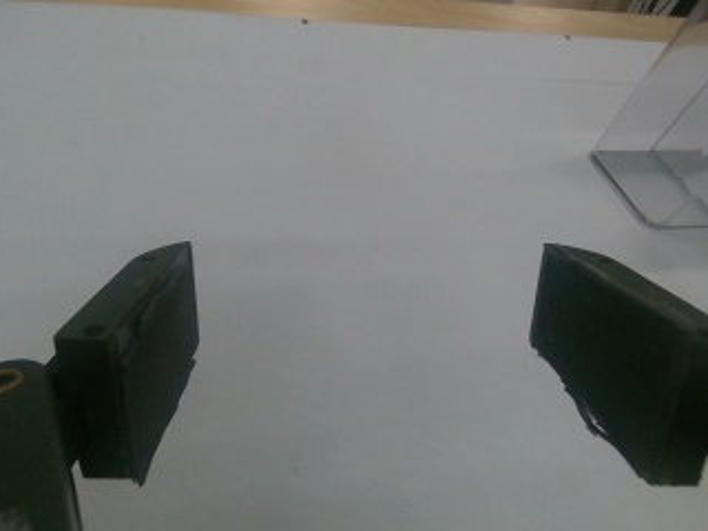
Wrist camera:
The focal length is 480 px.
1. Camera distance of the point at (496, 315), in cm? Answer in JSON.
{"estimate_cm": 18.8}
2. Estimate the camera's range to the point at (598, 359). Answer in cm. Answer in JSON.
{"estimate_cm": 8.5}
3. Say which is more distant from the camera: the point at (596, 470) or the point at (244, 102). Answer in JSON.
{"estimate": "point at (244, 102)"}
4. how far is it the point at (244, 102) to the point at (332, 399)
Answer in cm. Answer in JSON.
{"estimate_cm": 16.4}
5. How far from the point at (596, 470) is the point at (496, 315), in cm? Answer in JSON.
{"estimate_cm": 5.9}
